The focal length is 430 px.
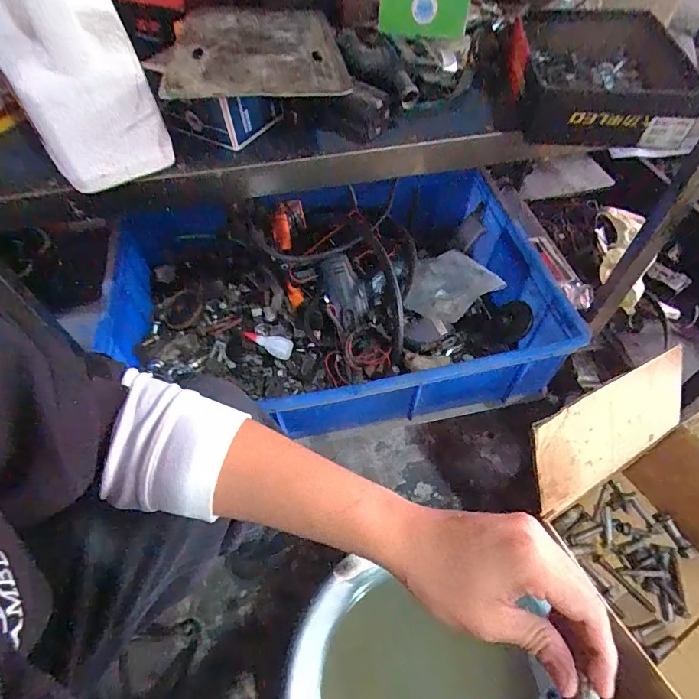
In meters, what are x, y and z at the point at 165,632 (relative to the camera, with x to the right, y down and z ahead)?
(-0.307, 0.472, 0.723)

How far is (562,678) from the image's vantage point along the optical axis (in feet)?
0.778

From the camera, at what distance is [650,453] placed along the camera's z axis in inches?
30.49

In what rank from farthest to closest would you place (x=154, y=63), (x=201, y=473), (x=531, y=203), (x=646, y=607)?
1. (x=531, y=203)
2. (x=646, y=607)
3. (x=154, y=63)
4. (x=201, y=473)

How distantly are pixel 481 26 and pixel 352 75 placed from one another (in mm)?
242

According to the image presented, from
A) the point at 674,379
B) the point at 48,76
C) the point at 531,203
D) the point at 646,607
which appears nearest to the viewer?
the point at 48,76

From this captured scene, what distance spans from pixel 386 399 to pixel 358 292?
20.4 cm

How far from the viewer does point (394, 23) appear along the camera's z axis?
18.41 inches

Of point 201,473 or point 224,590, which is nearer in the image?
point 201,473

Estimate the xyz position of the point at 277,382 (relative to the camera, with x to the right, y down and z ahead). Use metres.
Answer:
(-0.126, 0.058, 0.760)

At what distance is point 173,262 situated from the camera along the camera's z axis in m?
0.810

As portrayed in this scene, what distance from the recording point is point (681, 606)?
725mm

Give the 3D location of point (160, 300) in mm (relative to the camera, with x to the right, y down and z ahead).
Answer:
(-372, -96, 852)

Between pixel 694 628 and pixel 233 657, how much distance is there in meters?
0.759

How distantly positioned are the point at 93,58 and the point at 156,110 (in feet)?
0.190

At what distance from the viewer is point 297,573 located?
0.767m

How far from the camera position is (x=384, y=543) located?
0.883ft

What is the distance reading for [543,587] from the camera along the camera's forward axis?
0.234 meters

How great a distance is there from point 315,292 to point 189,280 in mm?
251

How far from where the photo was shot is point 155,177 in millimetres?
444

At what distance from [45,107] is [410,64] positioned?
34.4 centimetres

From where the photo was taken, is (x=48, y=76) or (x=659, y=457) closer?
(x=48, y=76)
